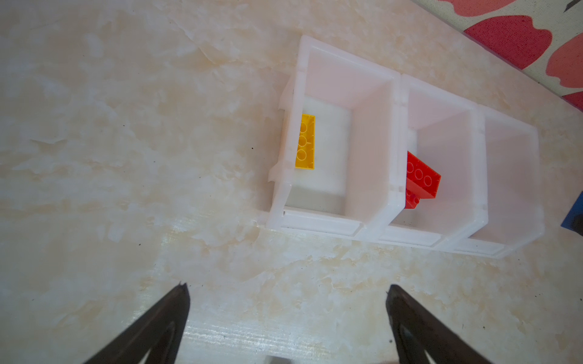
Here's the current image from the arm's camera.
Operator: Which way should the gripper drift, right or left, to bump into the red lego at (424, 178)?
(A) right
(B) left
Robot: A
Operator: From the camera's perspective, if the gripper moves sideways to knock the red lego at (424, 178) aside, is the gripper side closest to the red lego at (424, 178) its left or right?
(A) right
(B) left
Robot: A
